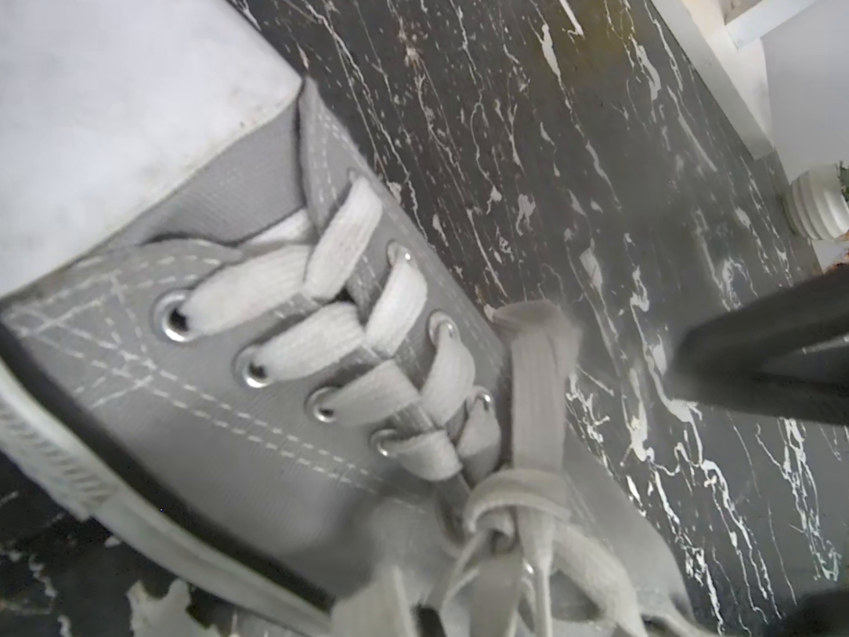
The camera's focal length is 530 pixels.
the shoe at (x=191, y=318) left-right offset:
1.4 inches left.
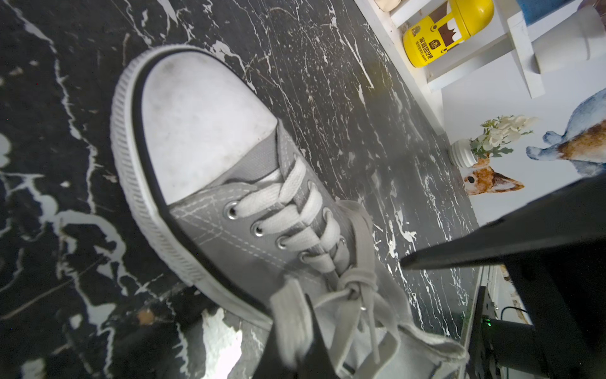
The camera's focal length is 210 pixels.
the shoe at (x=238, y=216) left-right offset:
1.0 inches left.
